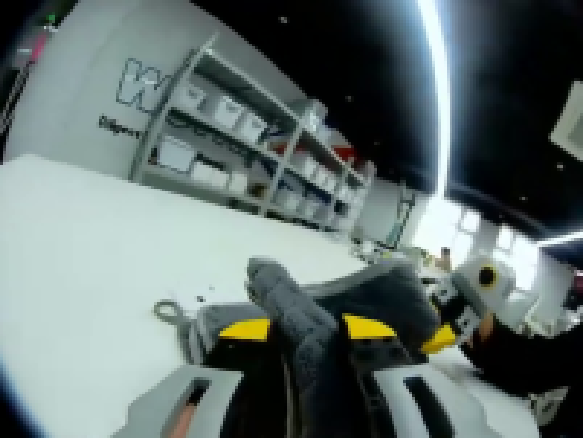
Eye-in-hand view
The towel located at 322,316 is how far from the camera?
Estimated at 0.11 m.
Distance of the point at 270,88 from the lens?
Looks like 2.63 m.
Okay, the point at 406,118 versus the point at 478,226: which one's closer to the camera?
The nearer one is the point at 406,118.
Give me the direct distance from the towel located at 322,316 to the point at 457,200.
It's about 6.19 m.
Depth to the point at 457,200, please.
Close to 4.48 m.
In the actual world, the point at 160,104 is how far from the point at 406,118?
approx 3.42 m
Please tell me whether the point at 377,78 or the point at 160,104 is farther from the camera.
My answer is the point at 377,78.
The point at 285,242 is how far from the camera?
The depth is 0.76 m.
